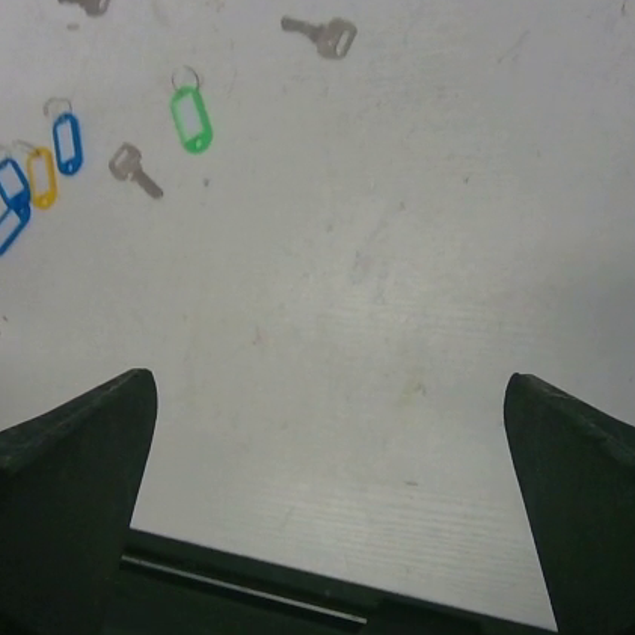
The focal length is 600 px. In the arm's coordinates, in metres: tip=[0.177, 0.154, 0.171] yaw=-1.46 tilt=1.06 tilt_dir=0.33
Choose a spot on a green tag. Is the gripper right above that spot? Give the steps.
Green tag: pixel (190, 116)
Where the gripper would land: (453, 393)
Error right in the image ≈ -0.168 m
Error up in the image ≈ 0.181 m
Image right, in the arm's axes = (cos(yaw), sin(yaw)) = (cos(-1.46), sin(-1.46)) = (0.111, -0.994)
Image up, in the arm's axes = (-sin(yaw), cos(yaw)) = (0.994, 0.111)
Move = error right × image right + error up × image up = -0.168 × (0.111, -0.994) + 0.181 × (0.994, 0.111) = (0.161, 0.187) m
Goal = tip + move = (0.177, 0.154) + (0.161, 0.187) = (0.338, 0.341) m
Length of the move = √(0.161² + 0.187²) = 0.247 m
Lined up (within 0.02 m)? 0.247 ≥ 0.02, so no
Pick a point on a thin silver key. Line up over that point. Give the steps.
Thin silver key: pixel (332, 36)
Where the gripper would land: (453, 393)
Error right in the image ≈ -0.068 m
Error up in the image ≈ 0.216 m
Image right, in the arm's axes = (cos(yaw), sin(yaw)) = (cos(-1.46), sin(-1.46)) = (0.111, -0.994)
Image up, in the arm's axes = (-sin(yaw), cos(yaw)) = (0.994, 0.111)
Move = error right × image right + error up × image up = -0.068 × (0.111, -0.994) + 0.216 × (0.994, 0.111) = (0.207, 0.092) m
Goal = tip + move = (0.177, 0.154) + (0.207, 0.092) = (0.384, 0.246) m
Length of the move = √(0.207² + 0.092²) = 0.227 m
Lined up before moving (within 0.02 m)? 0.227 ≥ 0.02, so no
